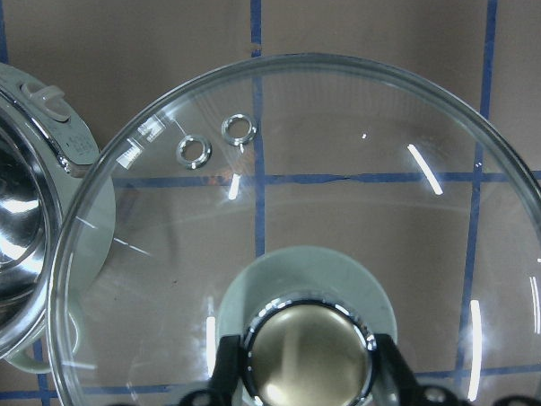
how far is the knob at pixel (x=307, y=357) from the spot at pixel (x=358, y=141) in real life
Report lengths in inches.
12.2 inches.

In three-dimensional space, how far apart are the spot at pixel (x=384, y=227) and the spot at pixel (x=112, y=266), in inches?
10.8 inches.

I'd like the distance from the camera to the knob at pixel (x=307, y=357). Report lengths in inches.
5.3 inches.

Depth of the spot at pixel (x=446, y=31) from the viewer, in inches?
16.1 inches.

